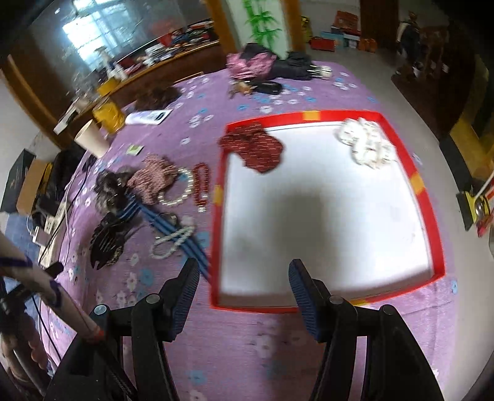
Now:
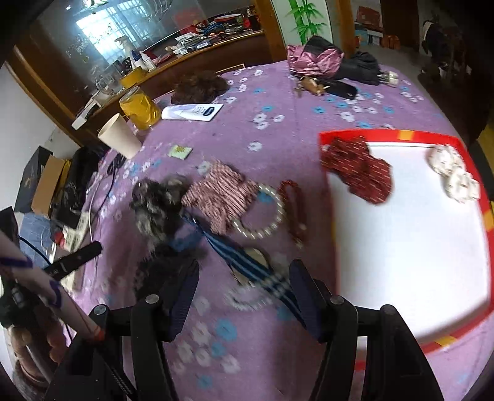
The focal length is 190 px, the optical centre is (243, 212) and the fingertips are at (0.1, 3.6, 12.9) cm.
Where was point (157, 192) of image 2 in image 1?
[112, 178]
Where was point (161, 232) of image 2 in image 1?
[113, 207]
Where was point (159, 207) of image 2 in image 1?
[111, 189]
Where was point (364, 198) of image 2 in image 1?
[253, 170]
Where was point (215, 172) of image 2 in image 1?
[148, 161]
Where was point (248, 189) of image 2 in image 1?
[168, 171]
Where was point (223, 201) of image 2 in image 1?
[150, 180]
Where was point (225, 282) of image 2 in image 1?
[149, 239]
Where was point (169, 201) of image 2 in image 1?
[119, 185]
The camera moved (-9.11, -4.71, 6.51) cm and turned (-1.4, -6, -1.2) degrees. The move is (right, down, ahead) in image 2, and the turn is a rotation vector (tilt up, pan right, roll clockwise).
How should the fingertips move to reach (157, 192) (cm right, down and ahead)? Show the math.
Match in image 1: (112, 178)
Lens distortion: too large to triangulate
Estimated depth ≈ 23.5 cm
Right of the camera ≈ -11.5 cm
Down from the camera ≈ -2.8 cm
From the fingertips = (right, down, depth) − fingertips = (-11.5, -2.8, 23.5) − (0.1, 3.6, 12.9) = (-11.6, -6.4, 10.6) cm
Would closing now pinch that exact spot? no
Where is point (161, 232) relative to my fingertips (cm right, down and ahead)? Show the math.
Match in image 1: (113, 207)
Lens distortion: too large to triangulate
Estimated depth ≈ 23.2 cm
Right of the camera ≈ -10.9 cm
Down from the camera ≈ 2.6 cm
From the fingertips = (right, down, depth) − fingertips = (-10.9, 2.6, 23.2) − (0.1, 3.6, 12.9) = (-11.0, -1.0, 10.3) cm
Would closing now pinch that exact spot? no
